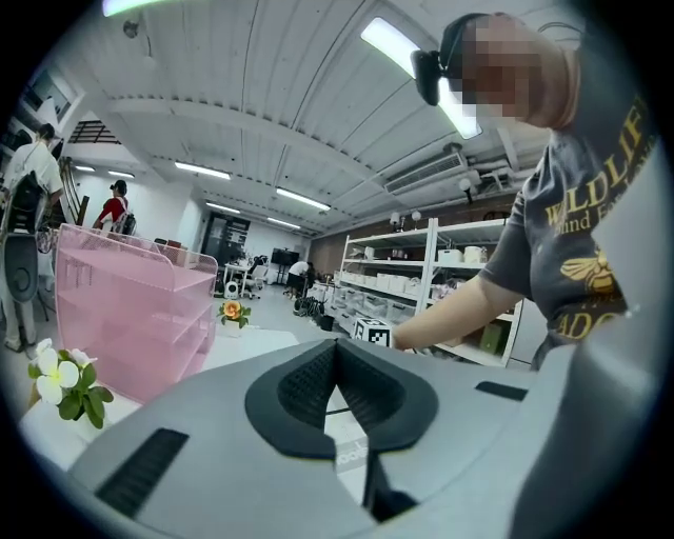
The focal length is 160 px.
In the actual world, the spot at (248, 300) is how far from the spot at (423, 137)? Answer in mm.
Straight line: 4367 millimetres.
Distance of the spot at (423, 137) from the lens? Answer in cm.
It's roughly 145.0 centimetres from the lens.
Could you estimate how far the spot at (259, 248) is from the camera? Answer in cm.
Approximately 477.6 centimetres.
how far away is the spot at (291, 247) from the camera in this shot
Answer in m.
5.154 metres from the camera.
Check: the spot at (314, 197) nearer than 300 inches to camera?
yes
